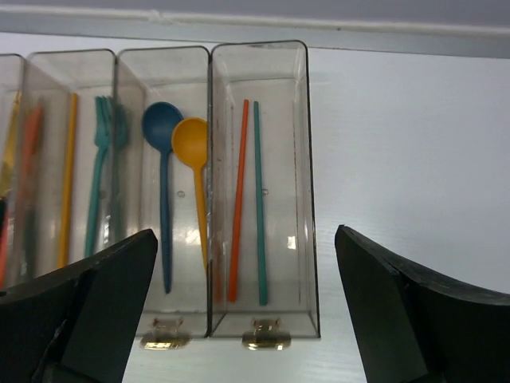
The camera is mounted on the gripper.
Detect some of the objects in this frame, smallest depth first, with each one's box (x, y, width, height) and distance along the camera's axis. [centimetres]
clear plastic bin: [11, 49, 104, 233]; 29.2 cm
yellow spoon: [171, 117, 36, 153]; 29.5 cm
yellow stick: [57, 93, 20, 175]; 29.7 cm
blue spoon: [142, 102, 41, 192]; 29.8 cm
clear plastic bin: [112, 46, 98, 292]; 30.4 cm
teal fork: [84, 97, 28, 161]; 30.6 cm
clear plastic bin: [210, 41, 110, 307]; 30.8 cm
clear plastic bin: [0, 54, 25, 235]; 32.7 cm

